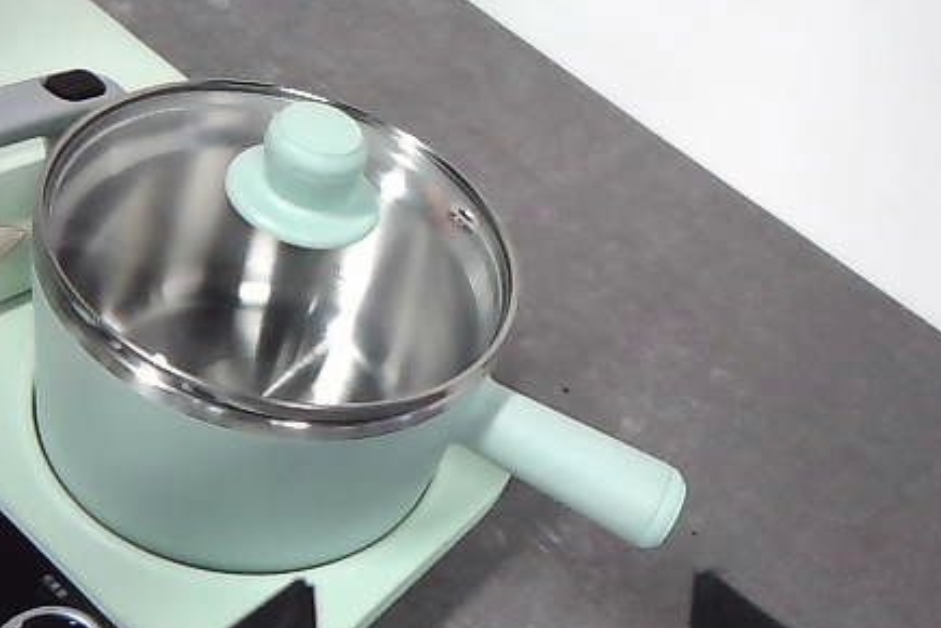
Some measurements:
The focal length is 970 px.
(1) Is the gripper horizontally offset to the right of the lid?
Solution: Yes.
(2) gripper close to the pot at pixel (x=228, y=228): should it move right or left to line up?
Solution: Left.
